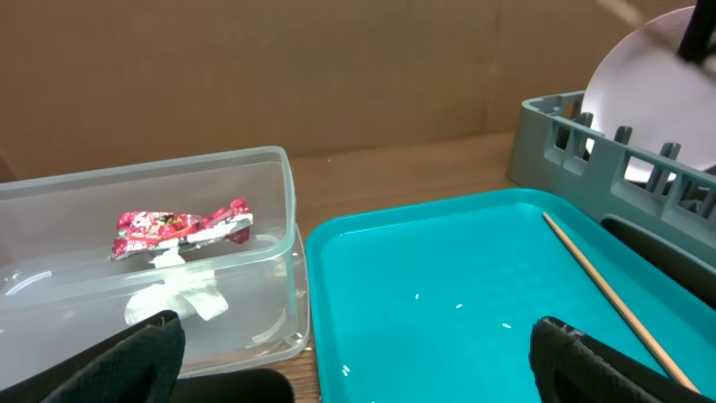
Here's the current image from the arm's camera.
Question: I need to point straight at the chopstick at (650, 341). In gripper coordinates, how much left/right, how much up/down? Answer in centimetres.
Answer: 21.6 centimeters to the right and 13.7 centimeters down

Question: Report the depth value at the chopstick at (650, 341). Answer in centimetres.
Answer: 26.6 centimeters

